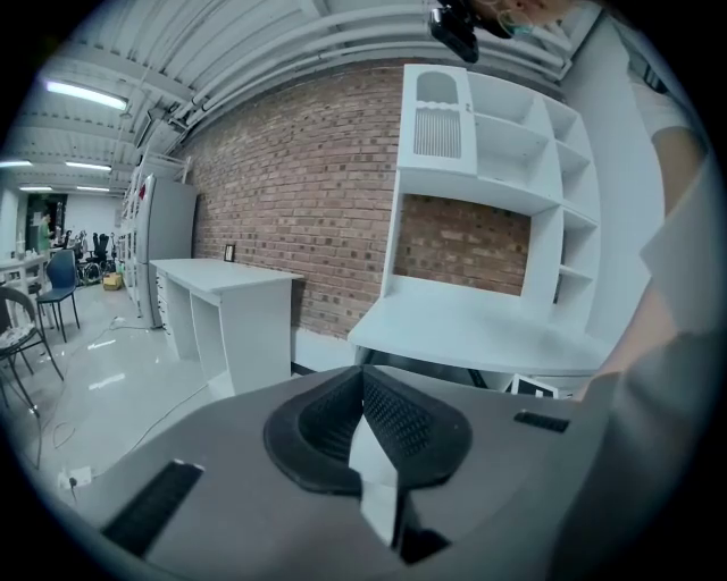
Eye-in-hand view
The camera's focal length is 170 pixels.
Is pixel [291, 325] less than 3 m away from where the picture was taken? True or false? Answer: true
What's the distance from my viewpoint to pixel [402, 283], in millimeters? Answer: 870 mm from the camera.
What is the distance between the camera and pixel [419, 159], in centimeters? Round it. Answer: The camera is 54 cm from pixel [419, 159].
